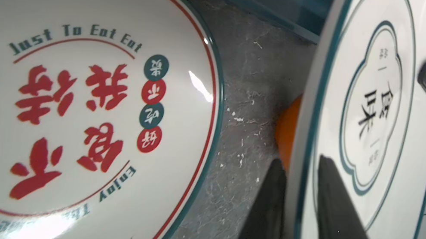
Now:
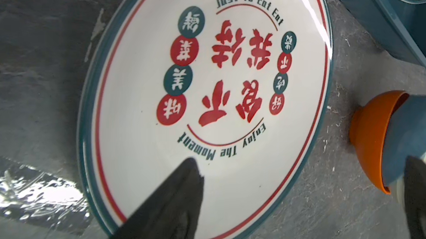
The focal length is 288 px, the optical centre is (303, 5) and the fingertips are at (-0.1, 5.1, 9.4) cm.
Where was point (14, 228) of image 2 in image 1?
out of view
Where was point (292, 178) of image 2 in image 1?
[179, 215]
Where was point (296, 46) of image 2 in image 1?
[169, 70]
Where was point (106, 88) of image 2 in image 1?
out of view
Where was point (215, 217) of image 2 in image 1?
out of view
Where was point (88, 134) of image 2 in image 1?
out of view
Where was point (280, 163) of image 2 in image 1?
[163, 203]
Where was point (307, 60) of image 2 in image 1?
[189, 82]
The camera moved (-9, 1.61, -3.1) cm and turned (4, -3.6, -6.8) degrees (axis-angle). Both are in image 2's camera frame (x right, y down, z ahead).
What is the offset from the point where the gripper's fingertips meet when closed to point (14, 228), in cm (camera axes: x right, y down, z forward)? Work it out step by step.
Match in image 1: out of view, so can't triangulate
Depth: about 12.6 cm
Right of the camera: about -12.7 cm
Down from the camera: about 9.2 cm
Offset = (right, down, depth) - fingertips = (-12.7, 9.2, 12.6) - (-0.1, 5.1, 9.4) = (-12.6, 4.1, 3.2) cm
Between the fingers? no
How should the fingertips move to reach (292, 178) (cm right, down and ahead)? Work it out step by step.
Match in image 1: (179, 215)
Lens distortion: small
With the camera's turn undone = (179, 215) rotated by (-4, 3.6, 6.8) degrees = (168, 225)
Disparity in x = 168 - 292 = -124 px
Pixels from centre = 168 - 303 = -135 px
Depth = (focal length * move right - pixels from centre * move ahead) / disparity = (288 * (-9) - (-135) * (-3.1)) / (-124) = (-2592 - 418.5) / (-124) = -3010.5 / (-124) = 24.3 cm
Right of the camera: about -0.9 cm
Down from the camera: about 13.7 cm
Offset = (right, down, depth) - fingertips = (-0.9, 13.7, 24.3) - (-0.1, 5.1, 9.4) = (-0.8, 8.6, 14.9) cm
Between the fingers? no
